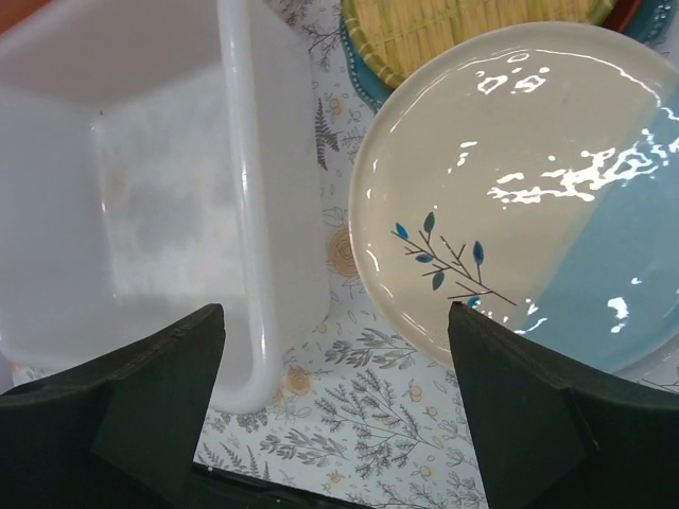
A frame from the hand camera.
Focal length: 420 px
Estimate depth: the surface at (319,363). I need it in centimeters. About 38.7 cm.
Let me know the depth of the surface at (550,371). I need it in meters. About 0.085 m.
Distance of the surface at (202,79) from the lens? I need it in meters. About 0.414 m.
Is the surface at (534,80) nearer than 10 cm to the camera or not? No.
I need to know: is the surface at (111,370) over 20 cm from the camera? No.
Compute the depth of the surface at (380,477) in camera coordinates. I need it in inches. About 14.5 in.
